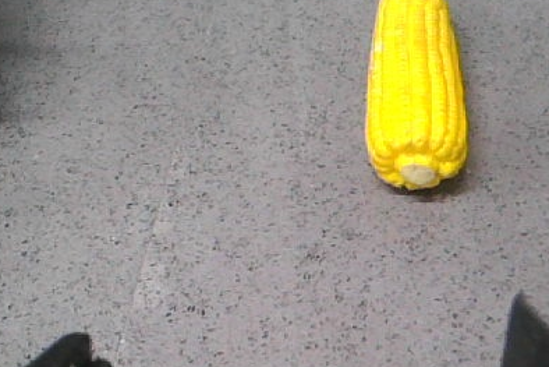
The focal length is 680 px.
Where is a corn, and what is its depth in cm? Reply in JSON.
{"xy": [414, 131], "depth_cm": 33.3}
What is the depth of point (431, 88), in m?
0.351
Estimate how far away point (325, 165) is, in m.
0.379
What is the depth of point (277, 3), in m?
0.485
